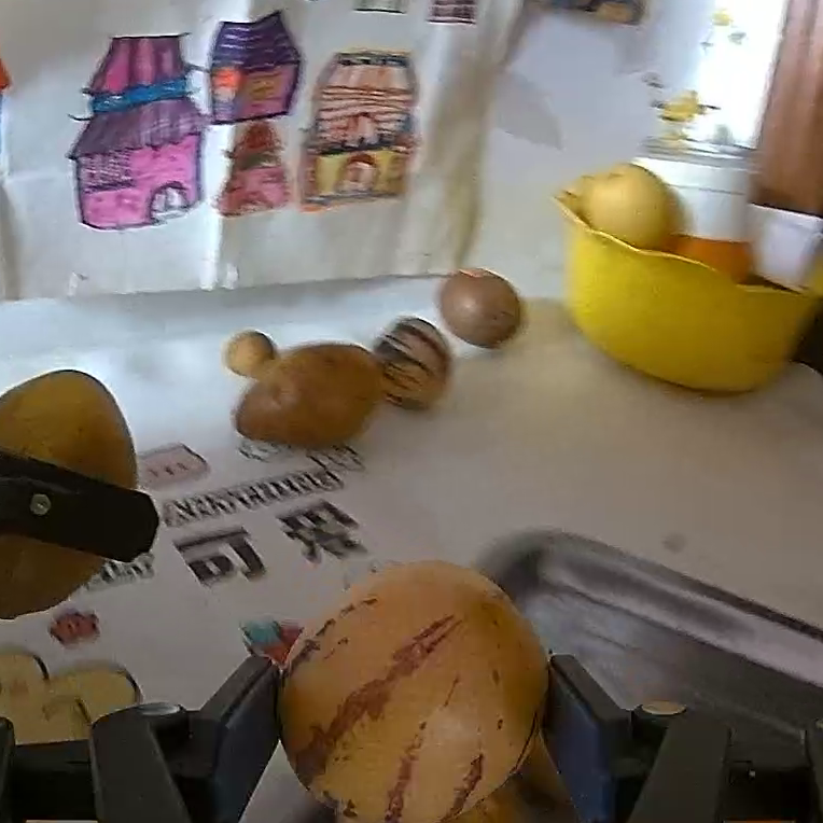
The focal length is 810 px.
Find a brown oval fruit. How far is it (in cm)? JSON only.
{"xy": [410, 699], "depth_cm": 12.1}
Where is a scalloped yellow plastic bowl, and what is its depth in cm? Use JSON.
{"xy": [668, 315], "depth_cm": 47.7}
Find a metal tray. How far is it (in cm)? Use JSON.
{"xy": [650, 631], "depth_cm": 32.3}
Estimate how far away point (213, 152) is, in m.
0.426
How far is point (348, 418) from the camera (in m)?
0.382
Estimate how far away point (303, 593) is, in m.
0.318
